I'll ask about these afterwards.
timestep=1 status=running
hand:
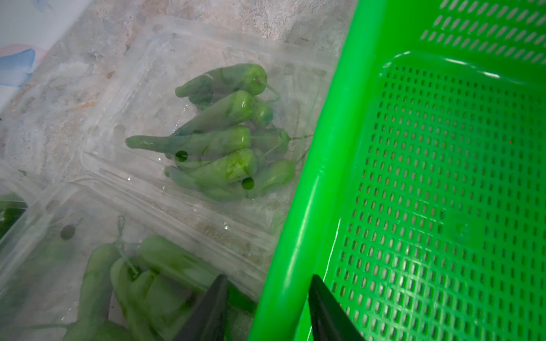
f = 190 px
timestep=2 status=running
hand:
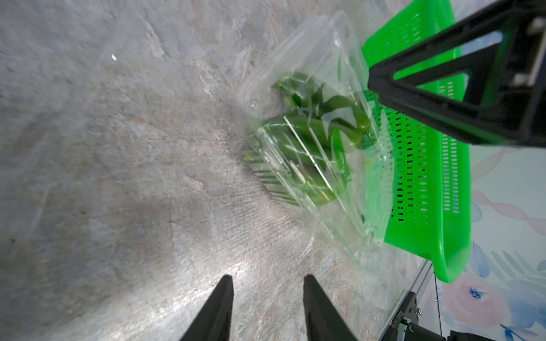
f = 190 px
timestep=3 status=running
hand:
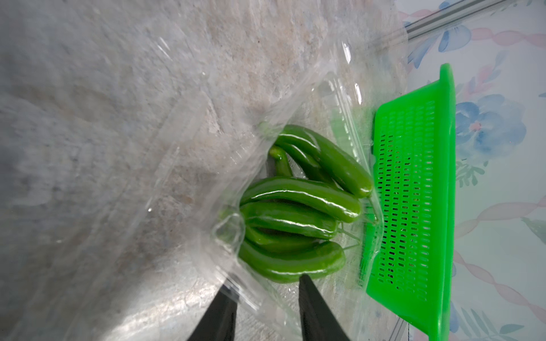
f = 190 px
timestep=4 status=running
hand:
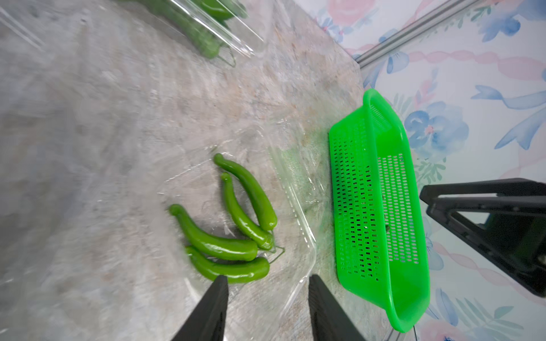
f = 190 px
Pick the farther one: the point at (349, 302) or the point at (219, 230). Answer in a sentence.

Comparing the point at (349, 302) with the point at (219, 230), the object at greater depth is the point at (349, 302).

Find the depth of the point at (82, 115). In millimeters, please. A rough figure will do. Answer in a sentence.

The z-distance from the camera to the point at (82, 115) is 148 mm.

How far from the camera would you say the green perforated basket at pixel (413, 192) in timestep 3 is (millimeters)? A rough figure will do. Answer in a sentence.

The camera sees the green perforated basket at pixel (413, 192) in timestep 3 at a depth of 253 mm.

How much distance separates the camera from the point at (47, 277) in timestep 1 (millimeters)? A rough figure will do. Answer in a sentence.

Relative to the camera, the point at (47, 277) in timestep 1 sits at a depth of 175 mm.

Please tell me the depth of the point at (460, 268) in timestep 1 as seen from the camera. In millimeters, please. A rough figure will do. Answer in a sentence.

The point at (460, 268) in timestep 1 is at a depth of 144 mm.

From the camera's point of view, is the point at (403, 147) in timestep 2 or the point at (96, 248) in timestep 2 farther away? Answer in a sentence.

Of the point at (96, 248) in timestep 2 and the point at (403, 147) in timestep 2, the more distant from the viewpoint is the point at (403, 147) in timestep 2.

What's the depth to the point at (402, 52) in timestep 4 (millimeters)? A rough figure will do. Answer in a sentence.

The point at (402, 52) in timestep 4 appears at a camera distance of 595 mm.

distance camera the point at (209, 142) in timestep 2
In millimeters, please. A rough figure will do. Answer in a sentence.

The camera is separated from the point at (209, 142) in timestep 2 by 147 mm.

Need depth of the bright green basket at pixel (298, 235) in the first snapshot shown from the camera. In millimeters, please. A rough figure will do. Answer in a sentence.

In camera coordinates, the bright green basket at pixel (298, 235) in the first snapshot shown has a depth of 78 mm.

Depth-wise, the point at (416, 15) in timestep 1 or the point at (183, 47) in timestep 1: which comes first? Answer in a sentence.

Weighing the point at (416, 15) in timestep 1 against the point at (183, 47) in timestep 1 for camera distance, the nearer is the point at (416, 15) in timestep 1.

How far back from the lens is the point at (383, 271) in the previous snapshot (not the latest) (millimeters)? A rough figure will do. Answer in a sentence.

The depth of the point at (383, 271) in the previous snapshot (not the latest) is 269 mm.

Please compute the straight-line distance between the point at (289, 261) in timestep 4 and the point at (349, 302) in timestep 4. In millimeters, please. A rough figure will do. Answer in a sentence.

A string stretched from the point at (289, 261) in timestep 4 to the point at (349, 302) in timestep 4 would measure 186 mm.

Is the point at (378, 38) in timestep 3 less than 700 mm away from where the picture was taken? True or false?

true

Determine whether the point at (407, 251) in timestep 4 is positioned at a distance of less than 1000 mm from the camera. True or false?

true

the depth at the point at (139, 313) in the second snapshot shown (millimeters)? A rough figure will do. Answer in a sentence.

The distance between the lens and the point at (139, 313) in the second snapshot shown is 115 mm.

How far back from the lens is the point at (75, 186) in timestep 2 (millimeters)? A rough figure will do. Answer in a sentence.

The point at (75, 186) in timestep 2 is at a depth of 100 mm.

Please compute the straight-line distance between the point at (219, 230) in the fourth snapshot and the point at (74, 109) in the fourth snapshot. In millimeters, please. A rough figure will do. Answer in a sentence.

The estimated distance from the point at (74, 109) in the fourth snapshot to the point at (219, 230) in the fourth snapshot is 155 mm.

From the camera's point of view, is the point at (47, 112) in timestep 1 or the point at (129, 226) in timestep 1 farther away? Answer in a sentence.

Of the point at (129, 226) in timestep 1 and the point at (47, 112) in timestep 1, the one with the larger depth is the point at (47, 112) in timestep 1.

